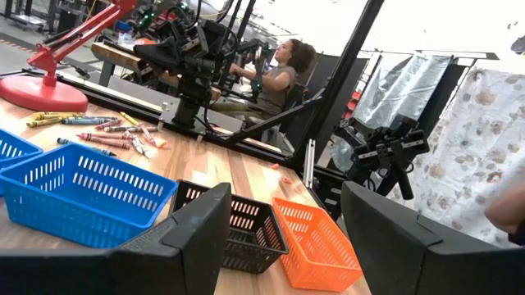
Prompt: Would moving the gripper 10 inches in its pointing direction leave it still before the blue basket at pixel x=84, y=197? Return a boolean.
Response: false

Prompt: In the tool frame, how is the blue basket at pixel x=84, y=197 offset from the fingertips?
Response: left: 25.2 centimetres, down: 12.5 centimetres and forward: 21.3 centimetres

